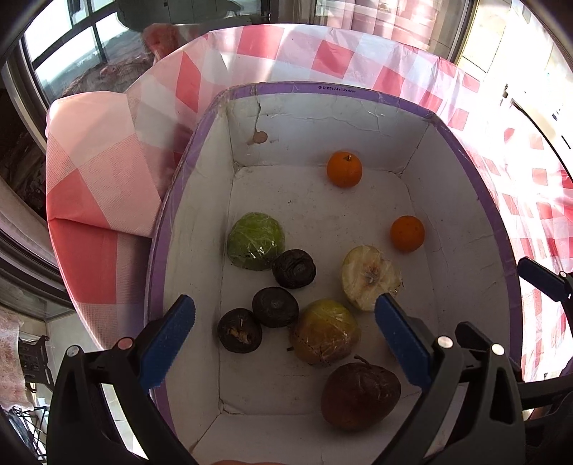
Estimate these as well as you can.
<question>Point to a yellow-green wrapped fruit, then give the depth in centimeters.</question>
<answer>(325, 333), 16.8 cm</answer>
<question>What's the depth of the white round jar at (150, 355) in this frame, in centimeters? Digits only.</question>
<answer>No white round jar visible.</answer>
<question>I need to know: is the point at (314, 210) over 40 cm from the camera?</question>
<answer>No.</answer>
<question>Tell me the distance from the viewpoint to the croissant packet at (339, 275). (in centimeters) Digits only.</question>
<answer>Not found.</answer>
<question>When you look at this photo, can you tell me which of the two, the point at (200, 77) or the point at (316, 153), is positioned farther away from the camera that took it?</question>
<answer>point at (316, 153)</answer>
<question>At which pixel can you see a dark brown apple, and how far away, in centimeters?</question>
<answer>(360, 395), 11.8 cm</answer>
